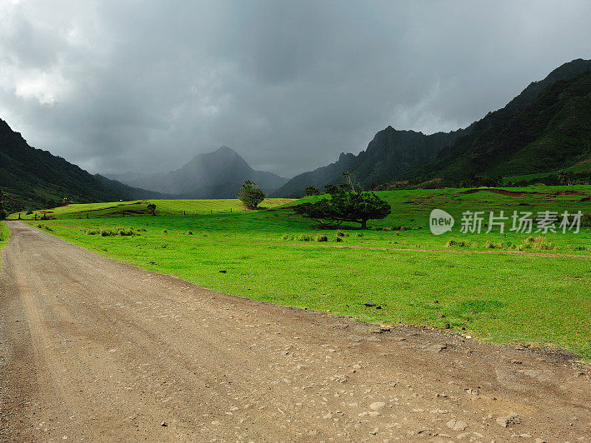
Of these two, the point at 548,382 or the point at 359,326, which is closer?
the point at 548,382

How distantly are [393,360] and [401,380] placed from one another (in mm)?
964

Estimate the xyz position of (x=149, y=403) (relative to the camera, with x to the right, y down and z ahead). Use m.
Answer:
(-2.76, 3.45, 5.40)

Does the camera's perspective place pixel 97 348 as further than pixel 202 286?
No

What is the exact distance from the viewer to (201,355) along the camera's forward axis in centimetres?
746

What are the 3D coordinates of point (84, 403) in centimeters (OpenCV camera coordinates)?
(-403, 348, 539)

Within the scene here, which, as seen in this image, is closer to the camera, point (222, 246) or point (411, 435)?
point (411, 435)

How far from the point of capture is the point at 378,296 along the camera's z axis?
13445 mm

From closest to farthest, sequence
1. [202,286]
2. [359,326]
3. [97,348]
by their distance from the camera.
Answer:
1. [97,348]
2. [359,326]
3. [202,286]

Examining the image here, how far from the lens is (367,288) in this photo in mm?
14727

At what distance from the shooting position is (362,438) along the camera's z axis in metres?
4.55

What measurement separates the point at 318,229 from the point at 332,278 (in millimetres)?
48327

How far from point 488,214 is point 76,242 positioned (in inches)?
3320

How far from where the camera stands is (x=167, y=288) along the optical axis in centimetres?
1465

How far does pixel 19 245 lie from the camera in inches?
1278

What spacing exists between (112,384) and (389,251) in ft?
87.3

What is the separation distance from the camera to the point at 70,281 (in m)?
15.8

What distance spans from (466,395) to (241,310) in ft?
25.5

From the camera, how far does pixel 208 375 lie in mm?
6444

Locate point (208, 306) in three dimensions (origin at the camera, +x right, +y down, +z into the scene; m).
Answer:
(-3.54, 3.49, 11.74)

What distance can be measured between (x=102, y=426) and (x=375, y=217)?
64.4 meters

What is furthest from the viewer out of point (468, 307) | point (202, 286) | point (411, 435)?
point (202, 286)

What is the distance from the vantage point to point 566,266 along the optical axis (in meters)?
19.2
